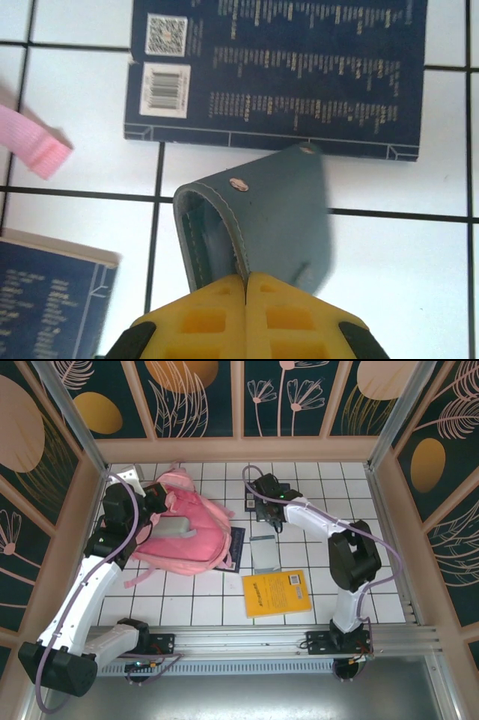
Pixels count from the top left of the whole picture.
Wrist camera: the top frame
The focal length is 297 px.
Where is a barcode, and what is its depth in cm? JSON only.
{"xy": [165, 90], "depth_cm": 18.4}
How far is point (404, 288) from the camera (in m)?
0.182
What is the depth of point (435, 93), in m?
0.194
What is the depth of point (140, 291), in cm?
18.4
